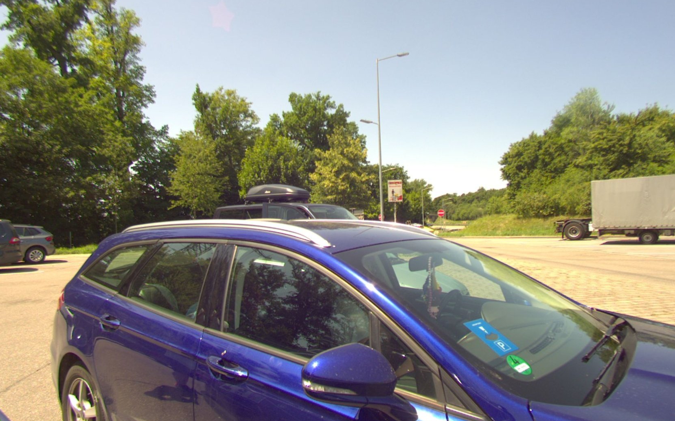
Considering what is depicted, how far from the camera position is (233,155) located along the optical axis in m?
45.7

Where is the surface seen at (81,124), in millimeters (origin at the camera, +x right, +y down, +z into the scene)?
(-17892, -5811, 27686)

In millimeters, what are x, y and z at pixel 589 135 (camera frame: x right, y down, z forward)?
(26130, -7505, 43662)

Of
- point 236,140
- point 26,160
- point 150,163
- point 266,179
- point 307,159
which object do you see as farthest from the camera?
point 307,159

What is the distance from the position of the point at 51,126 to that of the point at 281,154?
56.9 ft

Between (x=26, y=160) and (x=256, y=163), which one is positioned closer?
(x=26, y=160)

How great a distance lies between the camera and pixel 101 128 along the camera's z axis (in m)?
29.4

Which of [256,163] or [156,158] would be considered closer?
[256,163]

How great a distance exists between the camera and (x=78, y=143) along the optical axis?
25.9m

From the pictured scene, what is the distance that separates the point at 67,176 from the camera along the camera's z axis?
25130 mm

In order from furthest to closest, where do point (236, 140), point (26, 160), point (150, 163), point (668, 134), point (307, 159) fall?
point (307, 159) > point (236, 140) > point (668, 134) > point (150, 163) > point (26, 160)

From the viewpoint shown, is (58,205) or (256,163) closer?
(58,205)

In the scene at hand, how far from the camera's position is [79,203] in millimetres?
27079

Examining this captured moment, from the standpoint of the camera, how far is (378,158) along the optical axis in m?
27.4

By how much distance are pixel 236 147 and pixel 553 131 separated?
4366cm

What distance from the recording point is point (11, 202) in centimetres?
2329

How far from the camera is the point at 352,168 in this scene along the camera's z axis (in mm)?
24746

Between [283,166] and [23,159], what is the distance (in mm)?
18645

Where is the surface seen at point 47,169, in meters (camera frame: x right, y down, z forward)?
(-19.40, -2.68, 26.36)

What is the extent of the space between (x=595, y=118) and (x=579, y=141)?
544 cm

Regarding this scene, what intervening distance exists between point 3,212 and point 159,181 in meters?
13.0

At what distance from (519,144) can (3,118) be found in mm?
51027

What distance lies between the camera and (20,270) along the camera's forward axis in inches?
530
